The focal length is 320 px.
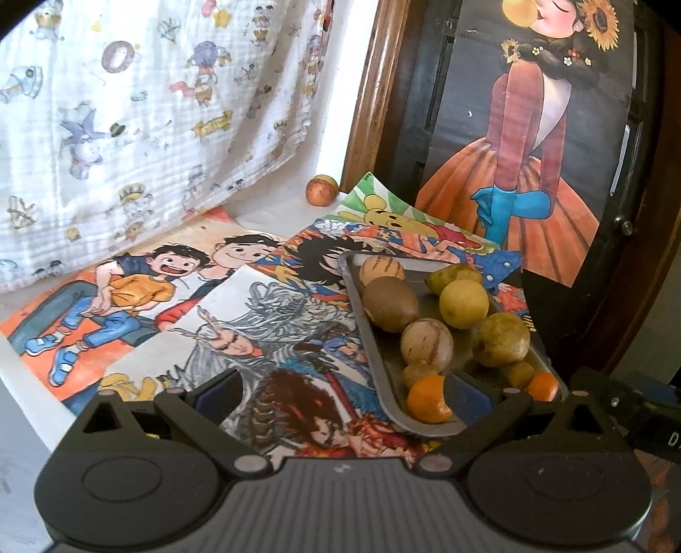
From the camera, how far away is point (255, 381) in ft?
0.705

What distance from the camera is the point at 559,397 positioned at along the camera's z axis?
9.59 inches

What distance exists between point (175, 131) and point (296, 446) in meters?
0.340

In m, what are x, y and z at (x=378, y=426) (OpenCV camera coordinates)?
(0.025, 0.093, 0.209)

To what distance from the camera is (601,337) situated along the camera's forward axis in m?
0.753

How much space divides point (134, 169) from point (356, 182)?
1.838 feet

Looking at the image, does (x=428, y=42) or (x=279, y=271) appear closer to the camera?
(x=279, y=271)

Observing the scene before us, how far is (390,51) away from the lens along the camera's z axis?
56.5cm

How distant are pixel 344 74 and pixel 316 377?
71.3cm

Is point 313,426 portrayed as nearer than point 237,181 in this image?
Yes

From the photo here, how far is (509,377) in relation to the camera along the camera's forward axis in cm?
26.4

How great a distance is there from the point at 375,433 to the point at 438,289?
229 mm

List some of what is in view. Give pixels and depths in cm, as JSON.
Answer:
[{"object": "yellow round fruit", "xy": [464, 304], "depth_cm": 31.9}, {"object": "brown oval fruit", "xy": [390, 304], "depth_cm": 28.8}, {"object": "printed white cloth", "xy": [128, 128], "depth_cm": 22.7}, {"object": "grey-haired figure drawing", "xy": [256, 340], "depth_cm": 26.1}]

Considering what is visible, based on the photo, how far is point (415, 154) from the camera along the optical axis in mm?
862

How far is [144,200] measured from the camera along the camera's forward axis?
0.288m

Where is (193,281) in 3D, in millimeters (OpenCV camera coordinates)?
(-164, -15, 320)

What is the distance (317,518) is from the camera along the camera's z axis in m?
0.044
